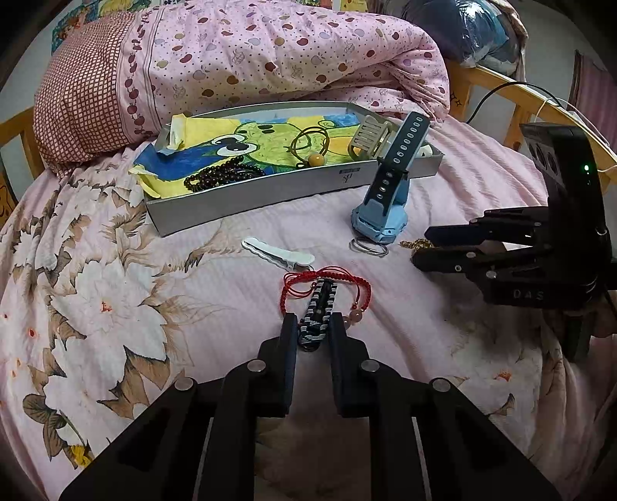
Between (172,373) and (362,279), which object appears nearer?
(172,373)

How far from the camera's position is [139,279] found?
0.139m

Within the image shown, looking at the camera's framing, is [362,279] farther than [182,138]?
No

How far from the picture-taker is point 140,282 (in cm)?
13.7

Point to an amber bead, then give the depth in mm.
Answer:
(316, 160), 232 mm

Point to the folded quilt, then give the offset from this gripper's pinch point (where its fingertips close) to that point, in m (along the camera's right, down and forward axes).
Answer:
[269,58], offset (-0.063, -0.353, 0.139)

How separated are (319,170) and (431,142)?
0.298m

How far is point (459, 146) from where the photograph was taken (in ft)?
1.144

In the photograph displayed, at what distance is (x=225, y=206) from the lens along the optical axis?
0.183 meters

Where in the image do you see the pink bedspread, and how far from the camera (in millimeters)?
(424, 347), 125 millimeters

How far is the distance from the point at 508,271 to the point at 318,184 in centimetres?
17.0

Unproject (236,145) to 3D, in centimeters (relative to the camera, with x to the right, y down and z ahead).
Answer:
(-10.1, -15.7, 28.8)

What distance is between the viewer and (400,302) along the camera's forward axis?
0.480ft

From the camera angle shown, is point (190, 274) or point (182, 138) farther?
point (182, 138)

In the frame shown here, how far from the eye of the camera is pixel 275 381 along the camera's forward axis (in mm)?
71

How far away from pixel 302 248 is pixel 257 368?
0.108m

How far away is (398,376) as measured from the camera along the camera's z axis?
0.067 meters

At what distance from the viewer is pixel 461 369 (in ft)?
0.372

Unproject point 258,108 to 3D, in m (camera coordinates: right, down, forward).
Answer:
(-0.088, -0.259, 0.337)

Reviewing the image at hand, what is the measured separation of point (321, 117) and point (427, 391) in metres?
0.440

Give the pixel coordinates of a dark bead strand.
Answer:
[219, 175]

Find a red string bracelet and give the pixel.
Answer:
(364, 284)

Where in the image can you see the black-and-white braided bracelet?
[318,312]
